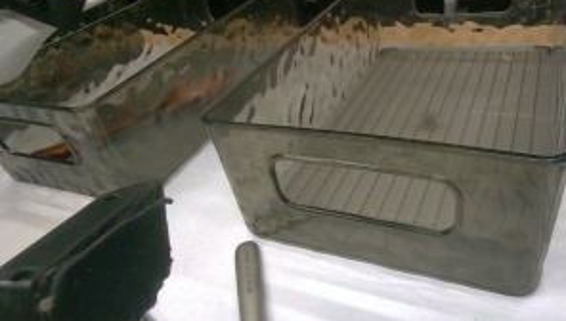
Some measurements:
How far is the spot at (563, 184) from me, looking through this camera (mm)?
It's roughly 133 mm from the lens.
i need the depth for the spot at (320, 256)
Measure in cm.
That's 21 cm.
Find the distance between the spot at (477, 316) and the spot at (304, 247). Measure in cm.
Best guess: 9 cm.
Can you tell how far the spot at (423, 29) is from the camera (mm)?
That's 380 mm.
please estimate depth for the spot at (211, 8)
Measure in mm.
Depth: 488 mm.
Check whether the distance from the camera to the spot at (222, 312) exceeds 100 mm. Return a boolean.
True
